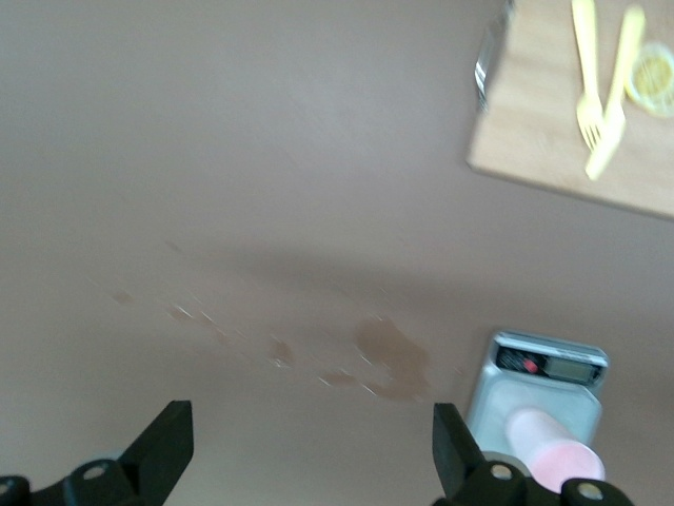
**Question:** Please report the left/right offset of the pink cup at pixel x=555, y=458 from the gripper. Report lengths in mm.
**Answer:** Right: 225 mm.

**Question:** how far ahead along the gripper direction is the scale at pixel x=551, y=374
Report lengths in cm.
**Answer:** 32.5 cm.

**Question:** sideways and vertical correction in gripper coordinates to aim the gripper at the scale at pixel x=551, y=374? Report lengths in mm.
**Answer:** Right: 269 mm, down: 110 mm.

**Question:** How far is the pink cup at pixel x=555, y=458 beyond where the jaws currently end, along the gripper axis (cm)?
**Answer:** 22.7 cm.

